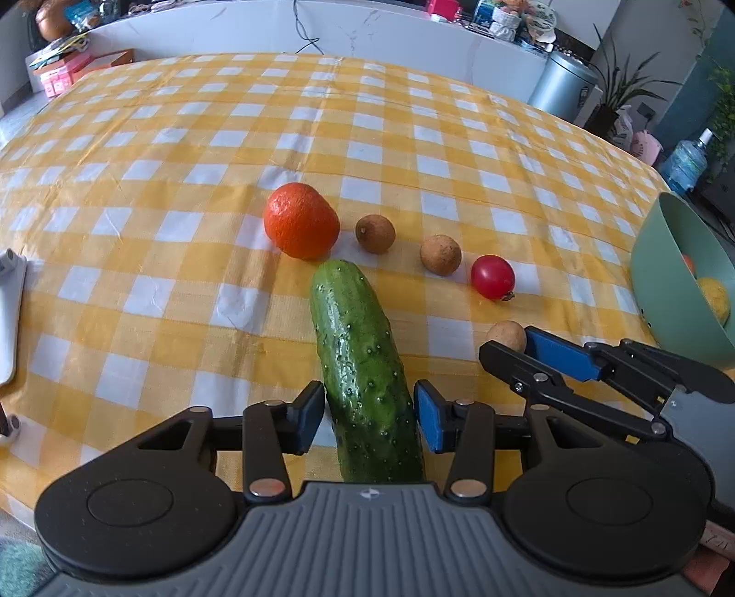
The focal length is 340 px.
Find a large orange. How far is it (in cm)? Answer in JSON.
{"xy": [302, 224], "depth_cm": 18.9}
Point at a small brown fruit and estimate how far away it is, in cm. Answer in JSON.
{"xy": [373, 231], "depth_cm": 21.2}
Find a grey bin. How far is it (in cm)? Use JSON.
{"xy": [565, 86], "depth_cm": 111.2}
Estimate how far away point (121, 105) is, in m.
0.28
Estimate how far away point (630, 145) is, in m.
1.54
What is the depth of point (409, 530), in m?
0.05
